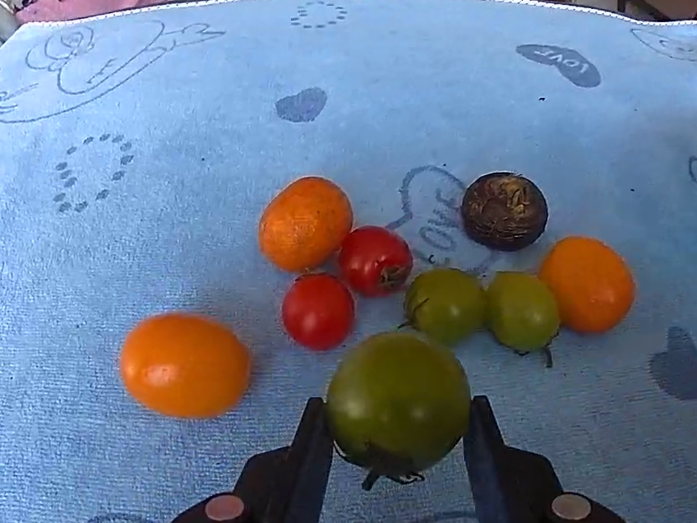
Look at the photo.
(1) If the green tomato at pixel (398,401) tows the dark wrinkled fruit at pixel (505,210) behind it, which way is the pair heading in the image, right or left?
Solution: left
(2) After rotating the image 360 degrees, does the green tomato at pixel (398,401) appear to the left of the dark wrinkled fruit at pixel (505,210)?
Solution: yes
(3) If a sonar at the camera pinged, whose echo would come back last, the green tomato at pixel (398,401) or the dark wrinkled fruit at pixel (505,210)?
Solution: the dark wrinkled fruit
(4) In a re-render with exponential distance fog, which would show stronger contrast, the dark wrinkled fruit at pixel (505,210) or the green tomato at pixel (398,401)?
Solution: the green tomato
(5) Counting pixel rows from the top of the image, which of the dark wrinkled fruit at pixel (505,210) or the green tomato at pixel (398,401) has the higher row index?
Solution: the green tomato
